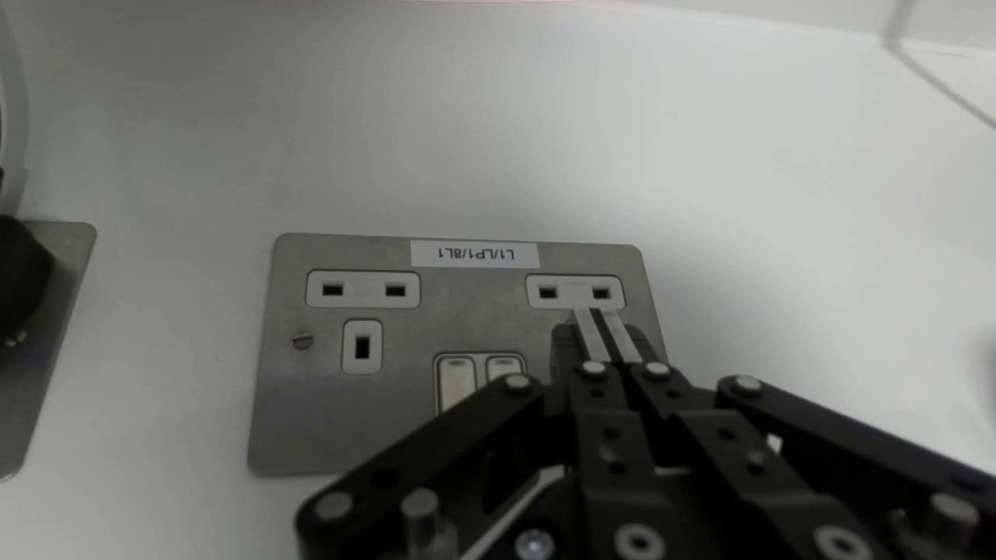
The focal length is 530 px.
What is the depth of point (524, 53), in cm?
27.4
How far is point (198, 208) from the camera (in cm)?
19.9
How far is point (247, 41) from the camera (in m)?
0.243
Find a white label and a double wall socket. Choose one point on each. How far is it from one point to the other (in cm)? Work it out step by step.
White label: pixel (437, 253), depth ≈ 20.8 cm
Double wall socket: pixel (402, 320), depth ≈ 19.2 cm
Gap in the image plane ≈ 2.7 cm
Depth gap = 20.8 - 19.2 = 1.6 cm
Total distance = √(gap in the image plane² + depth gap²) = √(2.7² + 1.6²) = 3.1 cm
